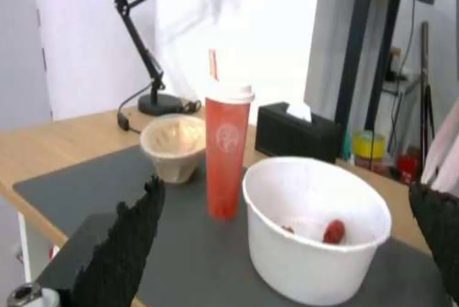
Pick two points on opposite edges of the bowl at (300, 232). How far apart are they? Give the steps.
True size ≈ 23.1 cm
Edge pixels: (270, 286), (339, 167)
Size in the image = √((339 - 270)² + (286 - 167)²) = 138 px
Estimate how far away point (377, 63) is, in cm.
142.7
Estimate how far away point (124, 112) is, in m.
0.95
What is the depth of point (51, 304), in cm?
6.4
